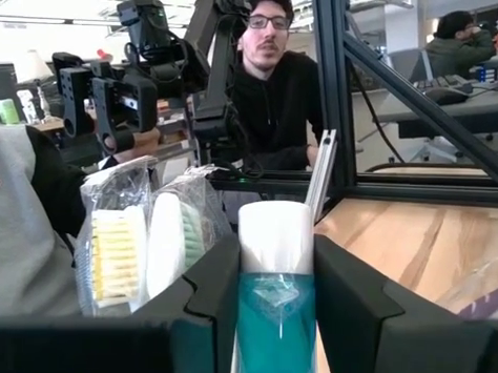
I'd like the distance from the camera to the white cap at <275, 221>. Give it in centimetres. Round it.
The range from the camera to the white cap at <275, 221> is 9 cm.
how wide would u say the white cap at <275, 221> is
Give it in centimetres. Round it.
A gripper closing on the white cap at <275, 221> needs an opening of about 2 cm.
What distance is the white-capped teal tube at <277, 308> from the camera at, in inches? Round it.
The estimated depth of the white-capped teal tube at <277, 308> from the camera is 3 in.
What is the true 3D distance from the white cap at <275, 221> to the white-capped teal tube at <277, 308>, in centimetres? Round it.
The 3D distance between the white cap at <275, 221> and the white-capped teal tube at <277, 308> comes to 2 cm.
